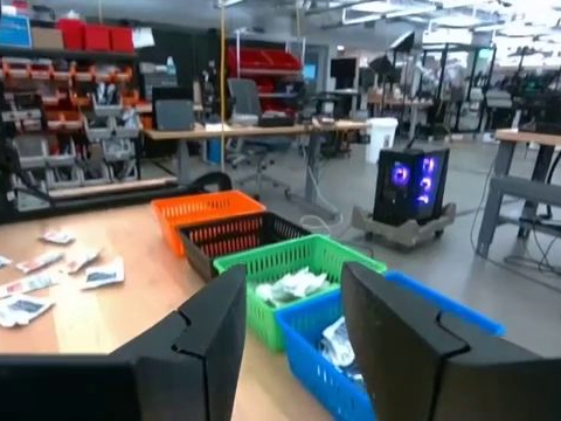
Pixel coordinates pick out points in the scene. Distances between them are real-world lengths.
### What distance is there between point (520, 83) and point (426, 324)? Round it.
19 ft.

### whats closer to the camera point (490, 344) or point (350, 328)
Point (490, 344).

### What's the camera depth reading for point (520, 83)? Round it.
16 ft.

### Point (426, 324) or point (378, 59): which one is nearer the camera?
Point (426, 324).

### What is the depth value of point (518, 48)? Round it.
16 ft.

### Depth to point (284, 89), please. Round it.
15 ft.

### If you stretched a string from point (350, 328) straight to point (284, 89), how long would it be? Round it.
16 ft.

